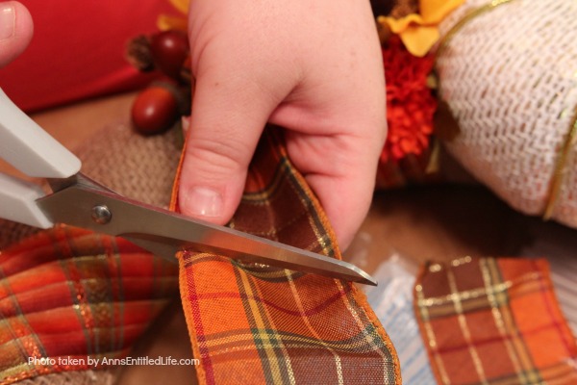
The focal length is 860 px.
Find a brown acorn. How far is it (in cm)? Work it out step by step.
Location: (155, 110)
Edge pixels: (138, 132), (172, 88)
Apparent span = sqrt((172 - 138)^2 + (132 - 88)^2) = 56 px
Physical span ≈ 2.4 cm
Distance from the camera = focal length * physical span / apparent span = 860 * 2.4 / 56 = 36.9 cm
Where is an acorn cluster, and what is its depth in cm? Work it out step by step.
Location: (165, 90)
Edge pixels: (158, 133), (164, 31)
Apparent span = sqrt((164 - 158)^2 + (133 - 31)^2) = 102 px
Physical span ≈ 4.4 cm
Distance from the camera = focal length * physical span / apparent span = 860 * 4.4 / 102 = 37.1 cm
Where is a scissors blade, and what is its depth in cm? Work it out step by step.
Location: (178, 229)
Edge pixels: (37, 200), (374, 281)
Apparent span = sqrt((374 - 37)^2 + (281 - 200)^2) = 347 px
Physical span ≈ 11.4 cm
Distance from the camera = focal length * physical span / apparent span = 860 * 11.4 / 347 = 28.3 cm
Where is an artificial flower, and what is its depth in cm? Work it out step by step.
Location: (407, 101)
Edge pixels: (397, 38), (408, 153)
Apparent span = sqrt((408 - 397)^2 + (153 - 38)^2) = 116 px
Physical span ≈ 4.9 cm
Distance from the camera = focal length * physical span / apparent span = 860 * 4.9 / 116 = 36.3 cm
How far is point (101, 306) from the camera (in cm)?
31.7
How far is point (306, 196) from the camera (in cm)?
30.8
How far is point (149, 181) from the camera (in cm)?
35.3
